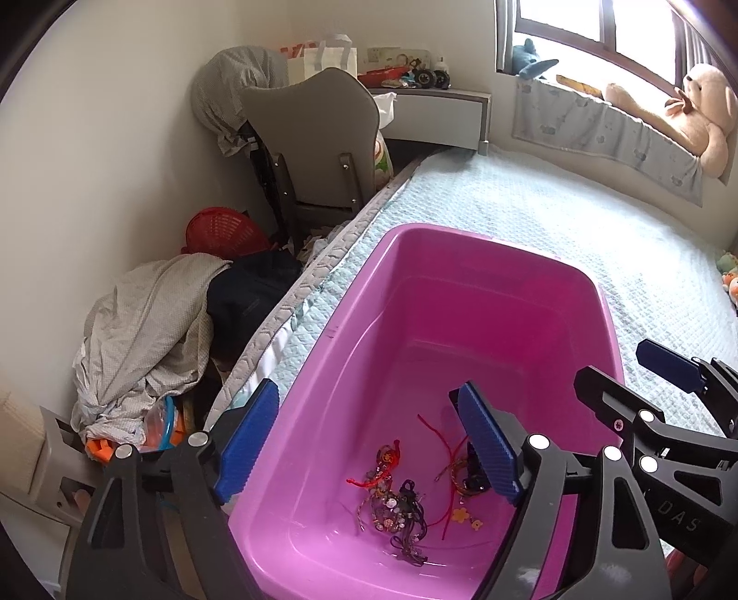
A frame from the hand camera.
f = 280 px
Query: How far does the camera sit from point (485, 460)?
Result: 8.0 cm
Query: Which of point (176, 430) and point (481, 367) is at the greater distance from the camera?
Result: point (176, 430)
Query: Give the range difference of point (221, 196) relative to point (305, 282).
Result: 50.0 cm
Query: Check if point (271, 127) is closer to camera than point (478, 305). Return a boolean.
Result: false
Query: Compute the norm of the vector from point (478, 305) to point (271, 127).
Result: 80.3 cm
